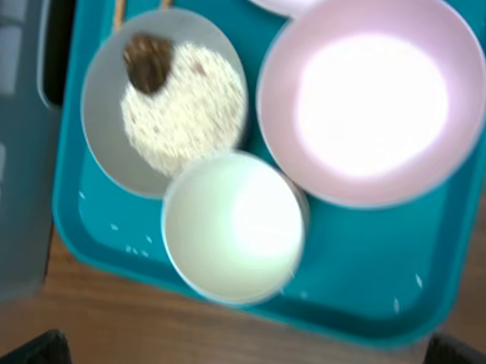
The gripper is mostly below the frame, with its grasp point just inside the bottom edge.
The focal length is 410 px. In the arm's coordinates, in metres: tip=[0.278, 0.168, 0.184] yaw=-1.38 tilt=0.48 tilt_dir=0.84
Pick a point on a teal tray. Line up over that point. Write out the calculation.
Teal tray: pixel (369, 293)
Spot straight below the gripper: (330, 243)
Offset right in the picture: about 0.026 m
Offset up in the picture: about -0.032 m
Picture right, in the arm's axes = (cos(yaw), sin(yaw)) = (cos(-1.38), sin(-1.38)) = (0.190, -0.982)
Picture up, in the arm's axes = (-sin(yaw), cos(yaw)) = (0.982, 0.190)
Move = offset right * picture right + offset up * picture up = 0.026 * (0.190, -0.982) + (-0.032) * (0.982, 0.190) = (-0.026, -0.032) m
Target = tip + move = (0.278, 0.168) + (-0.026, -0.032) = (0.252, 0.136) m
Length of the move = sqrt((-0.026)^2 + (-0.032)^2) = 0.041 m
Lined up before the move (within 0.02 m)? 0.041 >= 0.02, so no
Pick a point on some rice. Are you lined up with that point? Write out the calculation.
Rice: pixel (186, 119)
Spot straight below the gripper: (330, 243)
Offset right in the picture: about -0.100 m
Offset up in the picture: about 0.084 m
Picture right, in the arm's axes = (cos(yaw), sin(yaw)) = (cos(-1.38), sin(-1.38)) = (0.190, -0.982)
Picture up, in the arm's axes = (-sin(yaw), cos(yaw)) = (0.982, 0.190)
Move = offset right * picture right + offset up * picture up = -0.100 * (0.190, -0.982) + 0.084 * (0.982, 0.190) = (0.063, 0.114) m
Target = tip + move = (0.278, 0.168) + (0.063, 0.114) = (0.341, 0.282) m
Length of the move = sqrt(0.063^2 + 0.114^2) = 0.130 m
Lined up (within 0.02 m)? 0.130 >= 0.02, so no
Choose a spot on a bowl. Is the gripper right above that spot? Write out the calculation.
Bowl: pixel (372, 91)
Spot straight below the gripper: (330, 243)
Offset right in the picture: about 0.026 m
Offset up in the picture: about 0.098 m
Picture right, in the arm's axes = (cos(yaw), sin(yaw)) = (cos(-1.38), sin(-1.38)) = (0.190, -0.982)
Picture up, in the arm's axes = (-sin(yaw), cos(yaw)) = (0.982, 0.190)
Move = offset right * picture right + offset up * picture up = 0.026 * (0.190, -0.982) + 0.098 * (0.982, 0.190) = (0.101, -0.007) m
Target = tip + move = (0.278, 0.168) + (0.101, -0.007) = (0.379, 0.161) m
Length of the move = sqrt(0.101^2 + (-0.007)^2) = 0.101 m
Lined up (within 0.02 m)? 0.101 >= 0.02, so no
